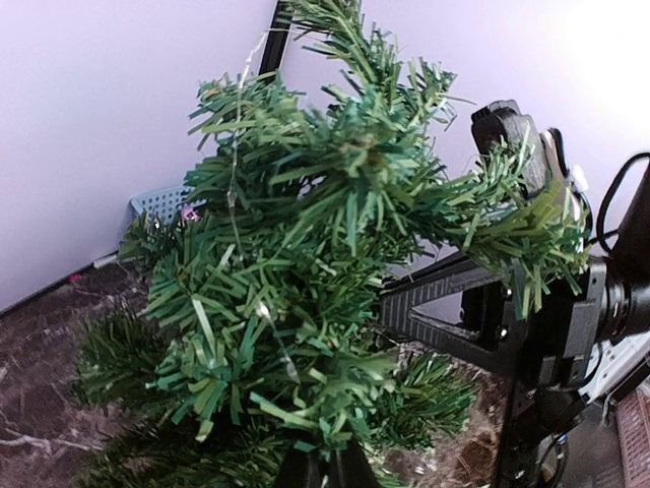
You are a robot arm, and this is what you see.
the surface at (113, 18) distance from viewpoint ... 35.0 centimeters
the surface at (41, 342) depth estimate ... 37.0 centimeters
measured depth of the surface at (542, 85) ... 44.8 centimeters
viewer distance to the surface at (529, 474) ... 38.6 centimeters
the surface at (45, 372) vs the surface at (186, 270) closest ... The surface at (186, 270)
